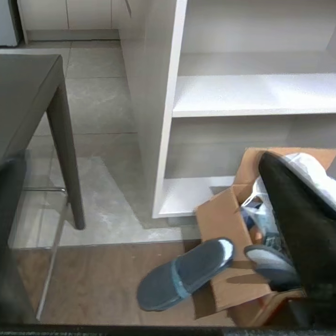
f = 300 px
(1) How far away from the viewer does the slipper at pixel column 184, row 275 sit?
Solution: The camera is 68.8 centimetres from the slipper at pixel column 184, row 275.
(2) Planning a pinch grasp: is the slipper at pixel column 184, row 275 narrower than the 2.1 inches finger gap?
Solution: No
